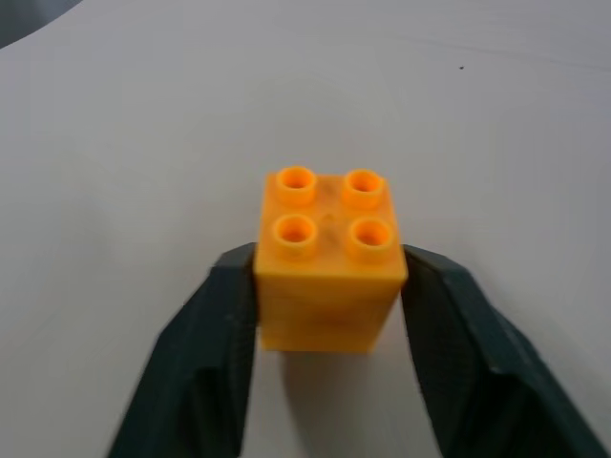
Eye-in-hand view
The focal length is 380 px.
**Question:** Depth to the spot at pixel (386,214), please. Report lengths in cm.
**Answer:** 9.0 cm

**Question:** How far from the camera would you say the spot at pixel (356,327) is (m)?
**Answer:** 0.097 m

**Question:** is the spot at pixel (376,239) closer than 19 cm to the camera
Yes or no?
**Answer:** Yes

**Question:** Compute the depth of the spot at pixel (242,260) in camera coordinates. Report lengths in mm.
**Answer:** 82 mm

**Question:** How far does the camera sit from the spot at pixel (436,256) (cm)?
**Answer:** 8.5 cm

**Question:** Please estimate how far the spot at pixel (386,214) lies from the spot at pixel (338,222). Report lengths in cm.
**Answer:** 1.2 cm

